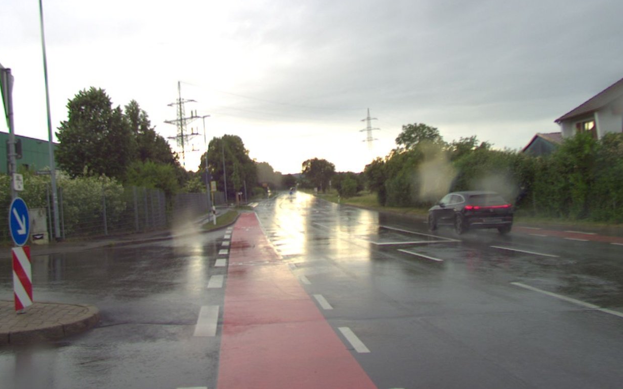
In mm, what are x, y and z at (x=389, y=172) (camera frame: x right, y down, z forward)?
(6688, -1845, 46095)

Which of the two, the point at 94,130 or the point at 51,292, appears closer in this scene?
the point at 51,292

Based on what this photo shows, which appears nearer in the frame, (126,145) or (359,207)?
(126,145)

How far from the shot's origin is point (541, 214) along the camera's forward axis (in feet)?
83.1

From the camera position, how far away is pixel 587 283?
21992mm

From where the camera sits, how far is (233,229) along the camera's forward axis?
28.7 meters

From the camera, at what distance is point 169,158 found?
121ft

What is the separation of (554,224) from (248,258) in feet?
47.1

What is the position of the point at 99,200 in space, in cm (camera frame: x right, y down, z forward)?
(-879, 26, 2008)

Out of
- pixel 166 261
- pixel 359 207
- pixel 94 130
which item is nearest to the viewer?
pixel 94 130

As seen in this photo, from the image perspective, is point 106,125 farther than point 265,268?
Yes

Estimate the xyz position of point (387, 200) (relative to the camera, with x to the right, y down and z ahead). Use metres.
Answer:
(6.79, 0.59, 48.30)

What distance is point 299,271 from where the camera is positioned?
35.3 ft

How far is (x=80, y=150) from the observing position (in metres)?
24.7

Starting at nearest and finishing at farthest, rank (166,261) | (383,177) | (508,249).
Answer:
(508,249) < (166,261) < (383,177)

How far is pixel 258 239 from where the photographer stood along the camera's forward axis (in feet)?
68.9

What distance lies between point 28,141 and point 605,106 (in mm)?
45085

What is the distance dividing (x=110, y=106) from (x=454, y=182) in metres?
20.8

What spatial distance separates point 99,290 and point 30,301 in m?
3.41

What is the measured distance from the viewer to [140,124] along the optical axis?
1423 inches

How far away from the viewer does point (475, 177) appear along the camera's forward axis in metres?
29.8

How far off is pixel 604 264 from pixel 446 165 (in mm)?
16411

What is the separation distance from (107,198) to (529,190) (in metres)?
20.0
